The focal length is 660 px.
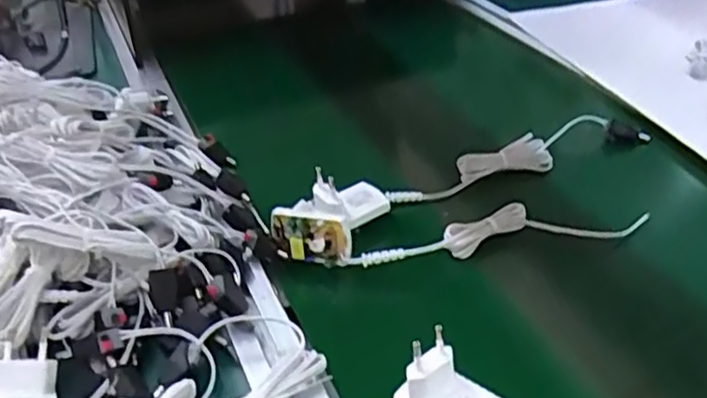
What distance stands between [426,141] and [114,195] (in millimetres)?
683

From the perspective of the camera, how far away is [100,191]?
0.46 meters

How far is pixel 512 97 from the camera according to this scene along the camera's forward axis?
107.2 cm

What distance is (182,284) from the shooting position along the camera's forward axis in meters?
0.44

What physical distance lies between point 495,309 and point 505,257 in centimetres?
4.4

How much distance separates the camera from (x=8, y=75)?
1.925 feet

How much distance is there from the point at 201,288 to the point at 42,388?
0.11 meters

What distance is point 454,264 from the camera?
0.50m

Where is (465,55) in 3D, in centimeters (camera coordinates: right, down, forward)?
(16.8, -21.4, 98.2)

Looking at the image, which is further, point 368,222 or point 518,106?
point 518,106

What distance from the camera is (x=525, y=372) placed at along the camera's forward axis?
1.755ft

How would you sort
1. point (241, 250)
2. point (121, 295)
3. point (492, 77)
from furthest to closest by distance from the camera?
point (492, 77) → point (241, 250) → point (121, 295)

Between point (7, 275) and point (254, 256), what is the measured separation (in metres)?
0.16

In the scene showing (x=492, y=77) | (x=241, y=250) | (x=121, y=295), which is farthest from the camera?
(x=492, y=77)

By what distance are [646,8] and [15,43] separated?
871 mm

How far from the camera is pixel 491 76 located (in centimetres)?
103.3

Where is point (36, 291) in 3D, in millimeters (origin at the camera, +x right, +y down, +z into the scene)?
(-191, 56, 397)

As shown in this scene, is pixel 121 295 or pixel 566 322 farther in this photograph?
pixel 566 322

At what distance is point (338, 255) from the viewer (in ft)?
1.54

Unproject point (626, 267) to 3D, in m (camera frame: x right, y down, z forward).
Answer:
(0.215, 0.054, 0.519)

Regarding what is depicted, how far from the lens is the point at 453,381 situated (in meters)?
0.37

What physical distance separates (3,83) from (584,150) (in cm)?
52.9

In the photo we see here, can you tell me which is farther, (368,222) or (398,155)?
(398,155)
